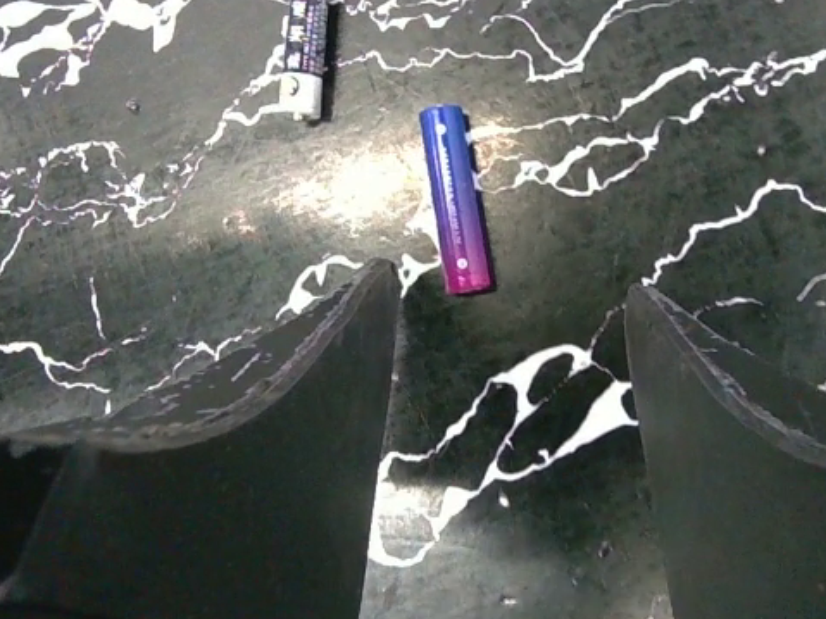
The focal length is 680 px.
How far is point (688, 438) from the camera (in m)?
0.094
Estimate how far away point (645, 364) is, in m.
0.124
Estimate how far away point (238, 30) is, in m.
0.171
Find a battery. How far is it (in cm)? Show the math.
Position in the image: (463, 243)
Edge pixels: (441, 106), (470, 292)
Apparent size = √((470 − 441)² + (292 − 106)²) = 188 px
True size ≈ 4.3 cm
Depth = focal length × true size ÷ apparent size = 680 × 4.3 ÷ 188 = 15.6 cm
